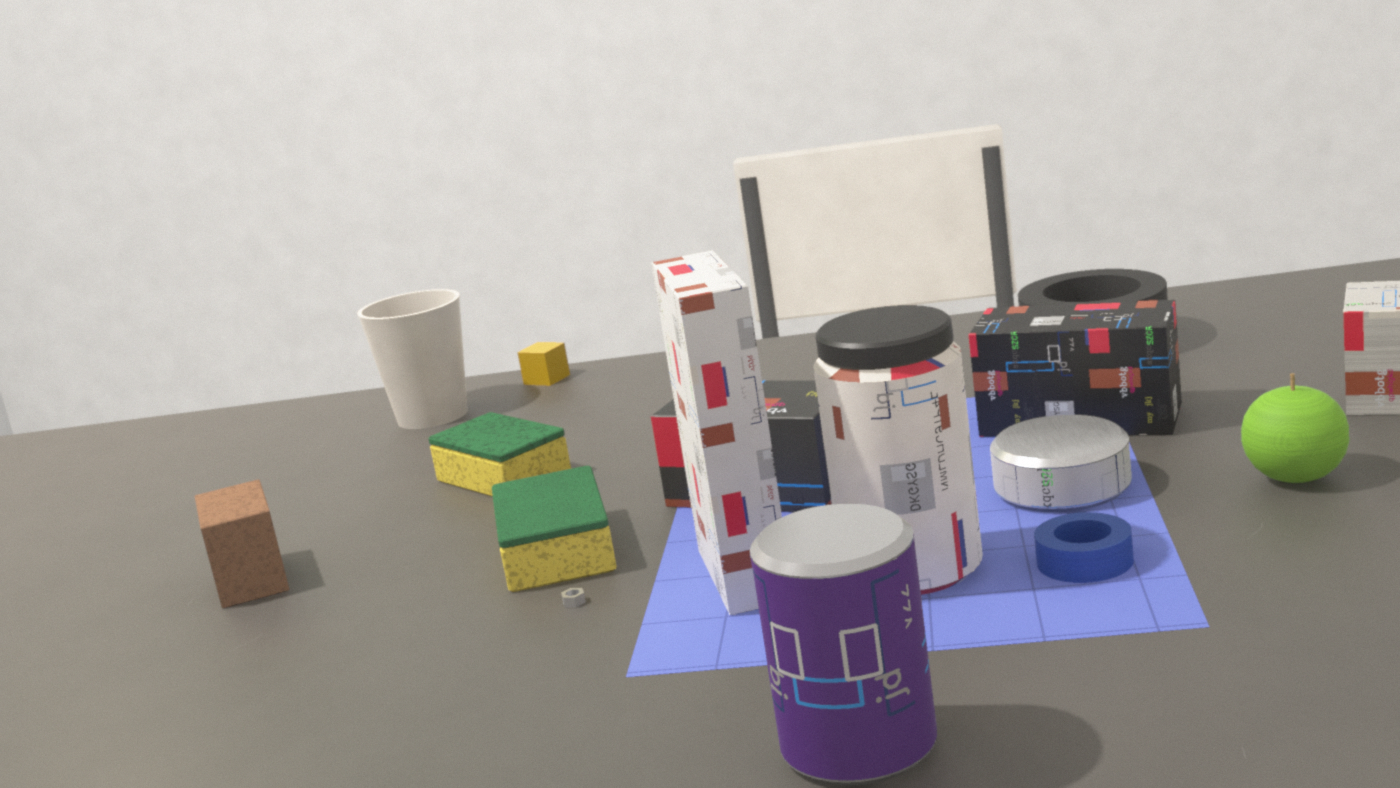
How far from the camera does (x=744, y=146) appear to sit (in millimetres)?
3636

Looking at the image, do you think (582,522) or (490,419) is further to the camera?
(490,419)

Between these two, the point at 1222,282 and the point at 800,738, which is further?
the point at 1222,282

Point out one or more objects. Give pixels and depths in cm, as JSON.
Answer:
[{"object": "nut", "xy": [573, 597], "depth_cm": 94.1}]

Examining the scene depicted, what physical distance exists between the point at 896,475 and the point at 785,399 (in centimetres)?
19.3

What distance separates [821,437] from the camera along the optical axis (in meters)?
1.01

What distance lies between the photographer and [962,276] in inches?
99.23

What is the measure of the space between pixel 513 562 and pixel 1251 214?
295.0 cm

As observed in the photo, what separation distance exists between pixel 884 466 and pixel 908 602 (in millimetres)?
169

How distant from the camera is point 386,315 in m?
1.36

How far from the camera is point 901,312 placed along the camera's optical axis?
2.929 feet

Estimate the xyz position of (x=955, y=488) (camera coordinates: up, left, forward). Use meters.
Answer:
(-0.052, -0.141, 0.873)

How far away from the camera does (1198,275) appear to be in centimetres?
360.3

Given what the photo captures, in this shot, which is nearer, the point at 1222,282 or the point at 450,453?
the point at 450,453

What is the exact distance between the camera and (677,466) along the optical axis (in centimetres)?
105.8

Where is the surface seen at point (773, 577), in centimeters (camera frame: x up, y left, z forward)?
(-8.0, -3.2, 69.4)

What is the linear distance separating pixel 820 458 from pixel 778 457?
0.093 feet

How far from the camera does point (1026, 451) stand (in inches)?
38.41
